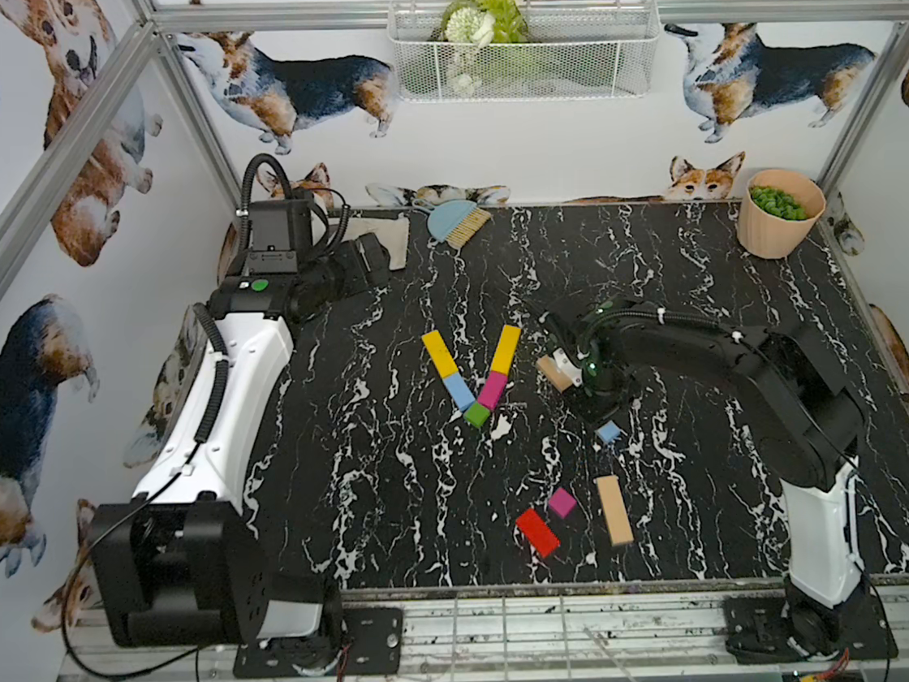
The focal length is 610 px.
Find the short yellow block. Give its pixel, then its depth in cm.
(443, 360), 100.4 cm
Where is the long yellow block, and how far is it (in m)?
(510, 336), 1.042 m
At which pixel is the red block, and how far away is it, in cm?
(539, 533), 81.8 cm
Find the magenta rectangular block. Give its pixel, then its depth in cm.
(493, 387), 98.5 cm
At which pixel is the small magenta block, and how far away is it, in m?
(564, 503), 0.859 m
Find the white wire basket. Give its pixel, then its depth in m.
(579, 47), 0.861 m
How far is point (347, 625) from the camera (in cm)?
76.4
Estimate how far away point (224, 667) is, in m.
0.738
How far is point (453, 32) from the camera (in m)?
0.865
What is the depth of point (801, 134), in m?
1.156
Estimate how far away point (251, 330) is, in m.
0.536
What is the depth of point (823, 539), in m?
0.597
